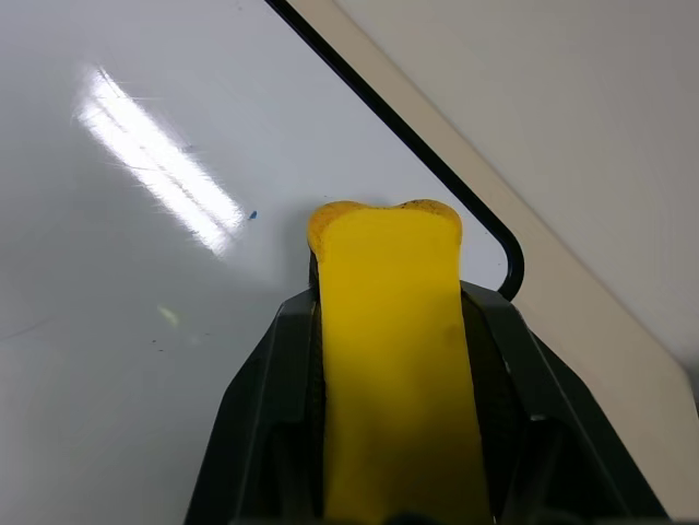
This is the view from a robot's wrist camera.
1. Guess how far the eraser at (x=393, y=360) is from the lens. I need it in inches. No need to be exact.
3 inches
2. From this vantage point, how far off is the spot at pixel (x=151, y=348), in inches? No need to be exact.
4 inches
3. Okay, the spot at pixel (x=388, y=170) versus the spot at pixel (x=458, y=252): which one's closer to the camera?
The spot at pixel (x=458, y=252)
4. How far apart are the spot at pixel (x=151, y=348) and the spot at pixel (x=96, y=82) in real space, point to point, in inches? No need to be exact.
3 inches
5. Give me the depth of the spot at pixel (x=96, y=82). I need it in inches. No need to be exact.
5 inches
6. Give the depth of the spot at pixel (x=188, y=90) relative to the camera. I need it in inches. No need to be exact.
5 inches
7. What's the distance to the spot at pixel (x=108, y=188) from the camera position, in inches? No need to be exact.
4 inches
